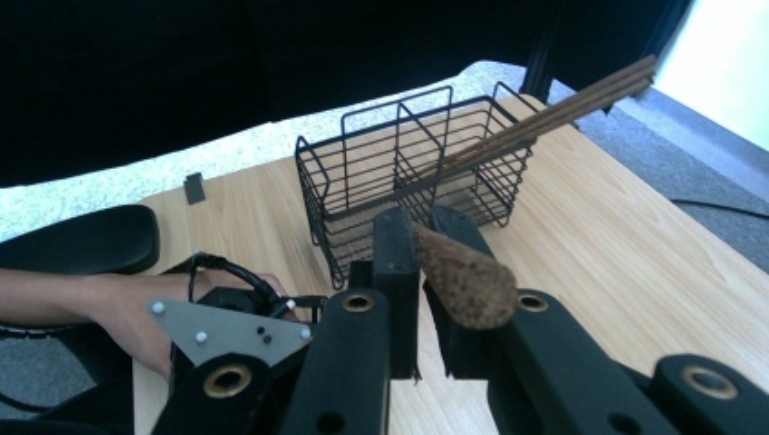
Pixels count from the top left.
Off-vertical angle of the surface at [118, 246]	86°
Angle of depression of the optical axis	48°
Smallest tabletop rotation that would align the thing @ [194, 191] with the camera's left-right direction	64°
